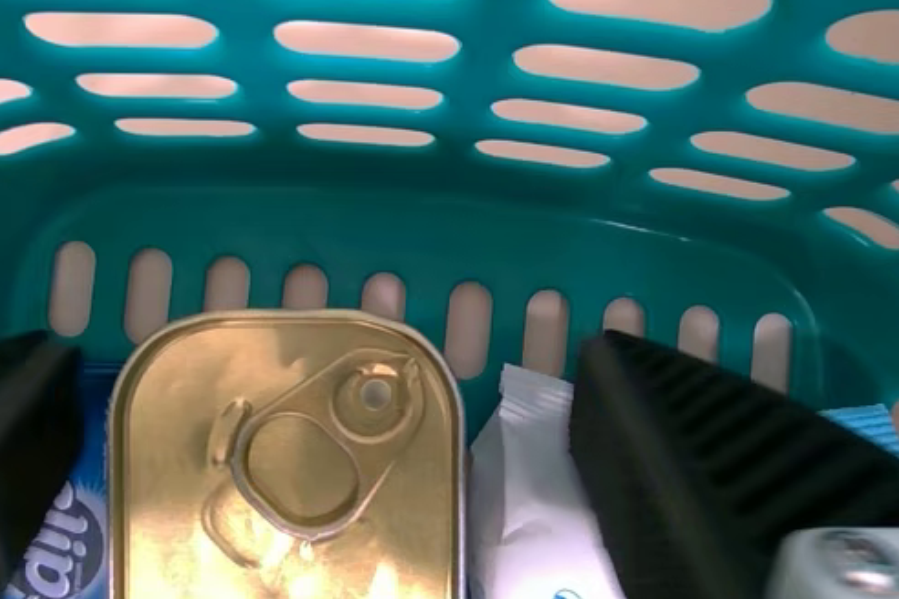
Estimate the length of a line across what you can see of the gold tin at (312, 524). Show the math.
Physical span: about 5.7 cm
Edges: (110, 524), (463, 524)
Span in pixels = 463 - 110 = 353 px
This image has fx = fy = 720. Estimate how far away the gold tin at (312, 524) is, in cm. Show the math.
Distance = focal length * physical span / span in pixels = 720 * 5.7 / 353 = 11.6 cm
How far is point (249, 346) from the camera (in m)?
0.115
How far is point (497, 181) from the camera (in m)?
0.153
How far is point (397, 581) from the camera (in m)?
0.116
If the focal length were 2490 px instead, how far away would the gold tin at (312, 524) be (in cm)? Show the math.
Distance = focal length * physical span / span in pixels = 2490 * 5.7 / 353 = 40.2 cm
